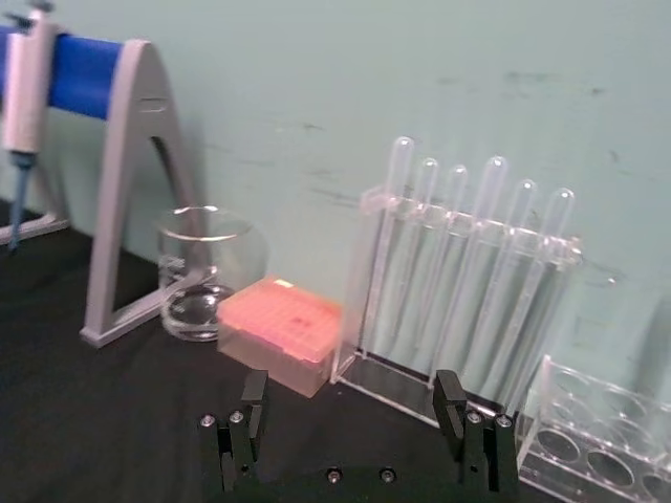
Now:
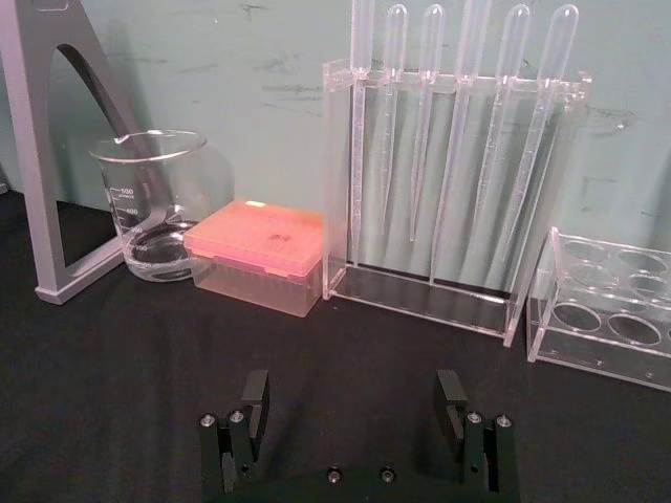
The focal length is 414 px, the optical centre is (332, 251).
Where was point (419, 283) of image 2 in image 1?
[420, 383]
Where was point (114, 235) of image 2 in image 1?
[156, 288]
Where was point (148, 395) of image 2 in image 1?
[163, 450]
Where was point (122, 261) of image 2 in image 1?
[157, 314]
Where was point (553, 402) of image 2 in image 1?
out of view
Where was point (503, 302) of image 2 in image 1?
[494, 415]
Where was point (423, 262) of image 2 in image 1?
[425, 365]
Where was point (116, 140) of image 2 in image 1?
[177, 211]
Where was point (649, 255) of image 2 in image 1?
[631, 398]
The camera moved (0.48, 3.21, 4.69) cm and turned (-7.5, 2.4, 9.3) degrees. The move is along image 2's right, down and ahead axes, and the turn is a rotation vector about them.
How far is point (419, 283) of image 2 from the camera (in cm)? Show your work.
Match in image 1: (420, 383)
Lens distortion: small
Without the rotation = (420, 383) rotated by (7.5, -2.4, -9.3) degrees = (415, 311)
Parallax in y = 311 - 283 = 28 px
Pixels from centre = 311 - 251 = 60 px
Depth = (focal length × move down - pixels from centre × move ahead) / parallax = (414 × 3.21 - 60 × 4.69) / 28 = (1328.94 - 281.4) / 28 = 1047.54 / 28 = 37.4 cm
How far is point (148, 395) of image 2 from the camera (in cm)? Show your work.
Match in image 1: (163, 450)
Lens distortion: small
Without the rotation = (163, 450) rotated by (7.5, -2.4, -9.3) degrees = (182, 414)
Parallax in x = 182 - 148 = 34 px
Pixels from centre = 182 - 332 = -150 px
Depth = (focal length × move right - pixels from centre × move ahead) / parallax = (414 × 0.48 - (-150) × 4.69) / 34 = (198.72 - (-703.5)) / 34 = 902.22 / 34 = 26.5 cm
